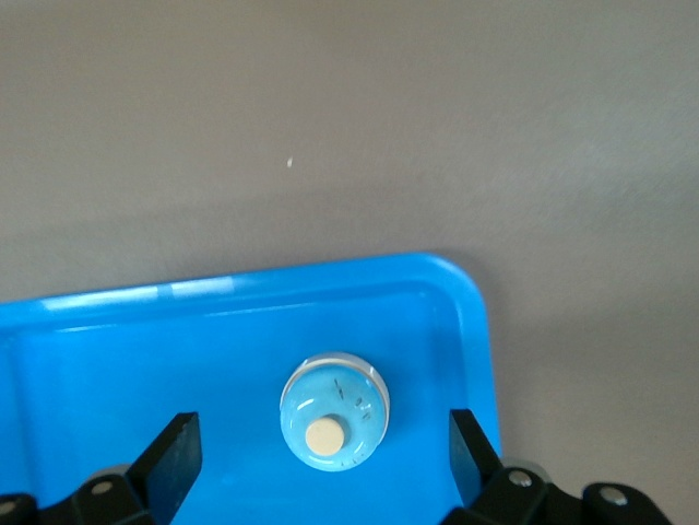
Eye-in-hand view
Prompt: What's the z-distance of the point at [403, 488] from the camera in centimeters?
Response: Approx. 25.7 centimetres

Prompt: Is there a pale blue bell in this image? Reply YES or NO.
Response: YES

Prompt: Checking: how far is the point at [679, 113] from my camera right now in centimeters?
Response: Approx. 22.7 centimetres

